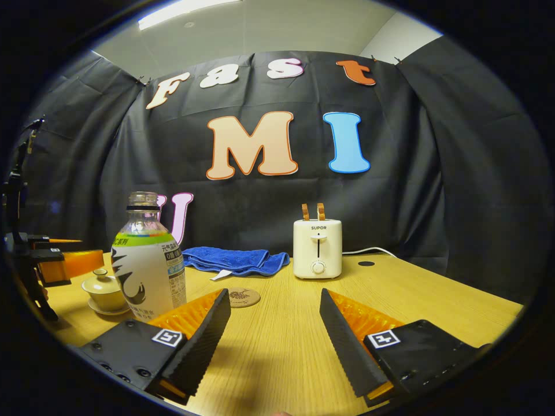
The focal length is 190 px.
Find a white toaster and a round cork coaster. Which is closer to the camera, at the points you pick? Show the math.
White toaster: pixel (316, 234), depth ≈ 44.5 cm
Round cork coaster: pixel (244, 298), depth ≈ 35.0 cm
Depths: 35.0 < 44.5
Closer: round cork coaster
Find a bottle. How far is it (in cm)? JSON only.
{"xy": [147, 253], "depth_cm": 10.4}
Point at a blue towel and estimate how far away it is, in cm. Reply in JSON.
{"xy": [211, 259], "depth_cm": 57.2}
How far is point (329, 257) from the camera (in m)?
0.440
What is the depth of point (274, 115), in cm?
70.7
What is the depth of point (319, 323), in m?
0.250
